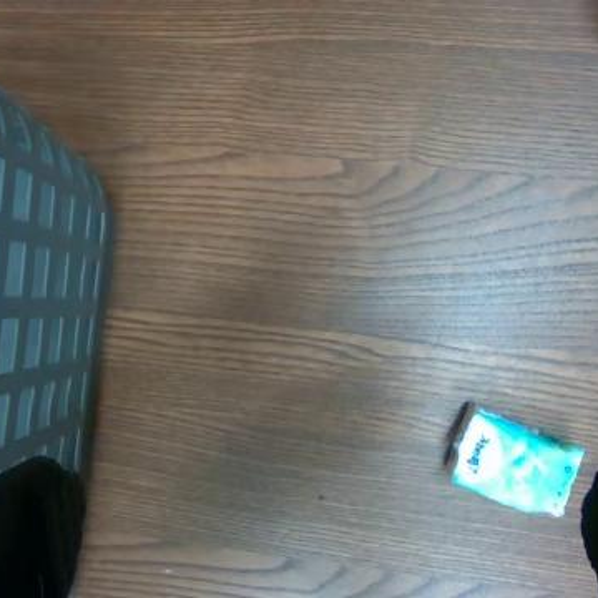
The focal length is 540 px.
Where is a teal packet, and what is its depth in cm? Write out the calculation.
Location: (512, 464)
Edge pixels: (454, 440), (571, 488)
Size in pixels = sqrt((571 - 454)^2 + (488 - 440)^2) = 126 px
Physical size ≈ 7.7 cm
Distance from the camera = focal length * physical size / size in pixels = 540 * 7.7 / 126 = 33.0 cm
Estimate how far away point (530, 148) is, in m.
0.376
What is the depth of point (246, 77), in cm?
39.4
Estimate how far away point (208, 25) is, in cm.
39.8
